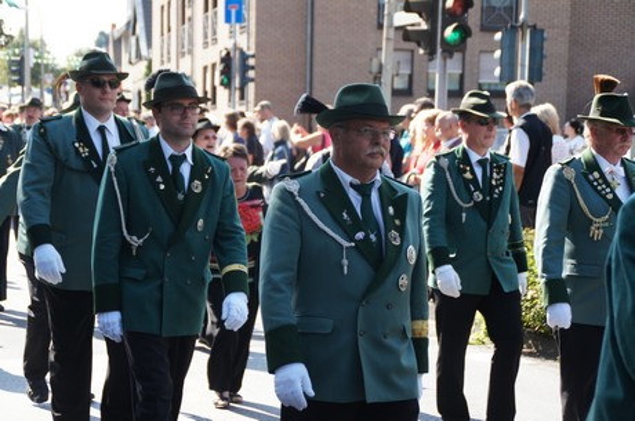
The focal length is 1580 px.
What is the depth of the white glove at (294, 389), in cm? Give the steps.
Endpoints: (298, 363), (298, 410)
Physical span ≈ 15.8 cm
Span in the image = 410 − 363 = 47 px
Depth = focal length × physical span ÷ span in the image = 1580 × 15.8 ÷ 47 = 531.1 cm
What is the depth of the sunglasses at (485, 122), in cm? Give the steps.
Endpoints: (475, 121), (498, 121)
Physical span ≈ 12.2 cm
Span in the image = 498 − 475 = 23 px
Depth = focal length × physical span ÷ span in the image = 1580 × 12.2 ÷ 23 = 838.1 cm
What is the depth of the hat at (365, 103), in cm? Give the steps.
Endpoints: (315, 118), (404, 116)
Physical span ≈ 30.6 cm
Span in the image = √((404 − 315)² + (118 − 116)²) = 89 px
Depth = focal length × physical span ÷ span in the image = 1580 × 30.6 ÷ 89 = 543.2 cm
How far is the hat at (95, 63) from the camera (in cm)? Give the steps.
Endpoints: (69, 73), (128, 73)
Physical span ≈ 26.3 cm
Span in the image = 128 − 69 = 59 px
Depth = focal length × physical span ÷ span in the image = 1580 × 26.3 ÷ 59 = 704.3 cm
